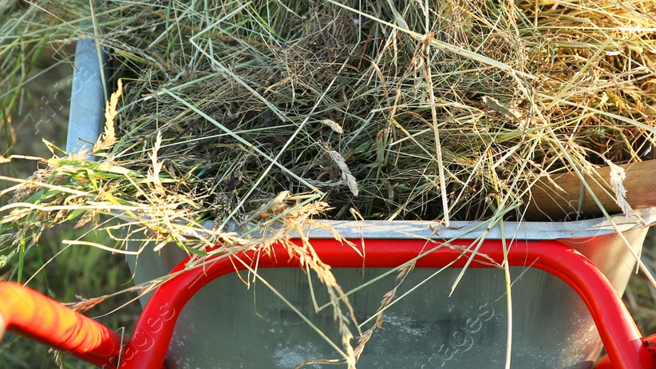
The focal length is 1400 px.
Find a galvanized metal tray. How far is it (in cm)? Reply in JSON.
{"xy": [415, 323], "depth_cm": 125.2}
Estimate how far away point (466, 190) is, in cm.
128.1
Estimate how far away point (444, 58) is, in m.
1.345
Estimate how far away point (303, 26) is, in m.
1.404
